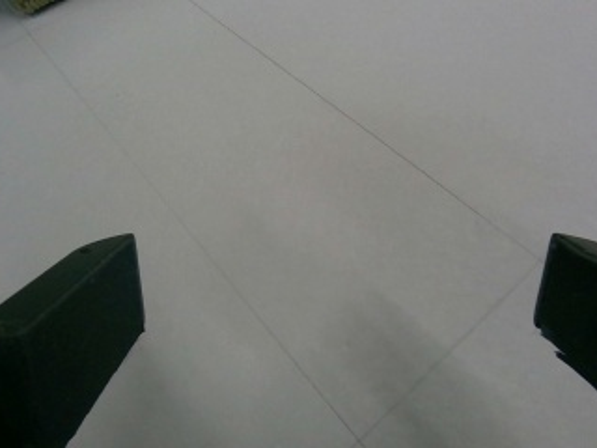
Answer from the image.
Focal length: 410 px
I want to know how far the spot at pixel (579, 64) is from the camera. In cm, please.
20.0 centimeters.
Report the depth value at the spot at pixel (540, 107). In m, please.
0.188 meters.
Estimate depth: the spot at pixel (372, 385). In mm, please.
136 millimeters.
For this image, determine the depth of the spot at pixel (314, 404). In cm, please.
13.5 centimeters.
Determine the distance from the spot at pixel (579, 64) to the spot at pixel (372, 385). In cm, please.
18.8 centimeters.
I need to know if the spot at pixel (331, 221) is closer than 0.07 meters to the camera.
No.
